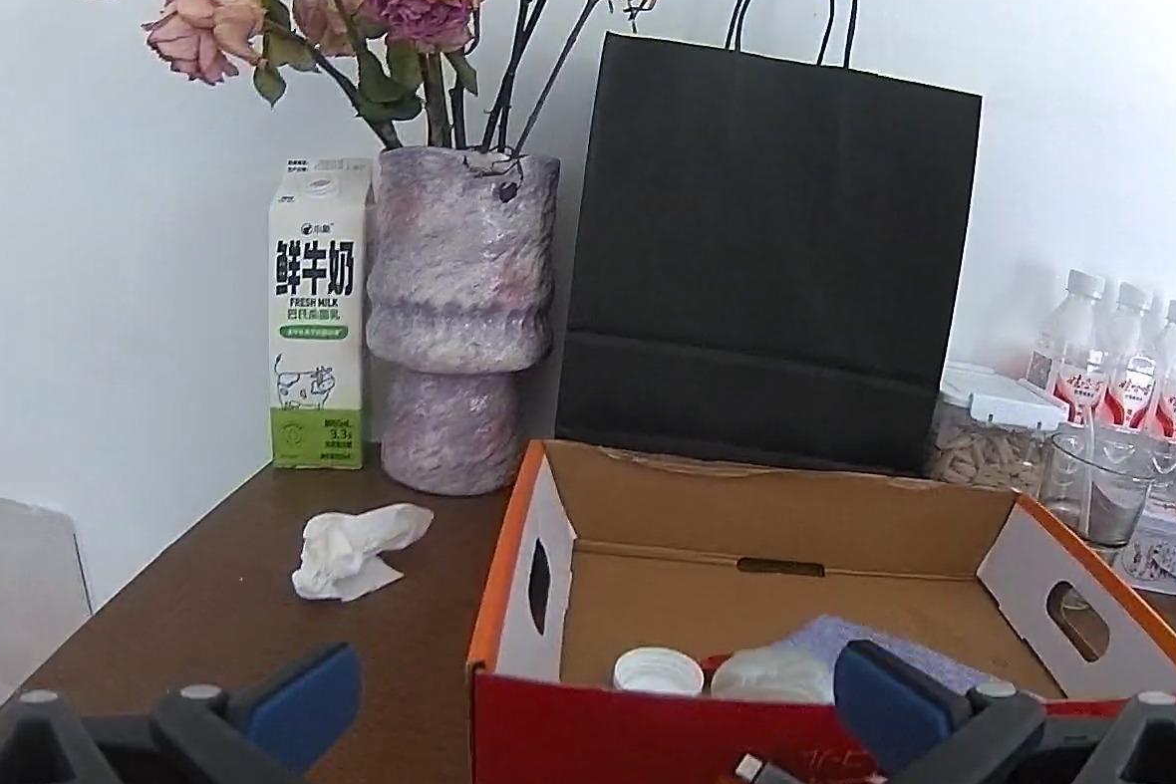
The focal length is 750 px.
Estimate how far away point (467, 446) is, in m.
0.52
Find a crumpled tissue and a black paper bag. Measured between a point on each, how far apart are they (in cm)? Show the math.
Crumpled tissue: pixel (353, 550), depth ≈ 40.4 cm
Black paper bag: pixel (766, 266), depth ≈ 45.8 cm
Difference across the image ≈ 30.3 cm
Depth difference = 45.8 - 40.4 = 5.4 cm
Total distance = √(difference across the image² + depth difference²) = √(30.3² + 5.4²) = 30.8 cm
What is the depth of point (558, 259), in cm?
53.0
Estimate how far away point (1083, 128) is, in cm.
49.0
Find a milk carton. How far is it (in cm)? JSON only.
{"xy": [315, 326], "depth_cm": 50.8}
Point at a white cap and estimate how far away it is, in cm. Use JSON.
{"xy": [659, 671], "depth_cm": 33.3}
